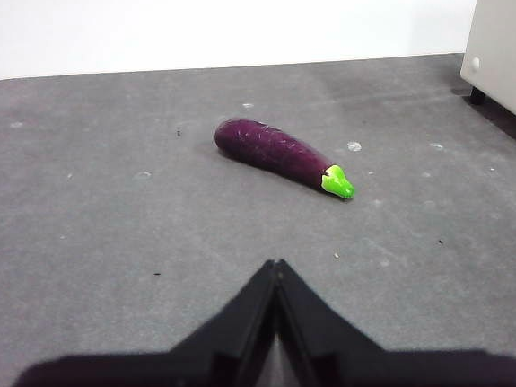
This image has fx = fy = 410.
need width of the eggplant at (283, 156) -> About 3.9 cm.
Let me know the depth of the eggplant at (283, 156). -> Its depth is about 38.7 cm.
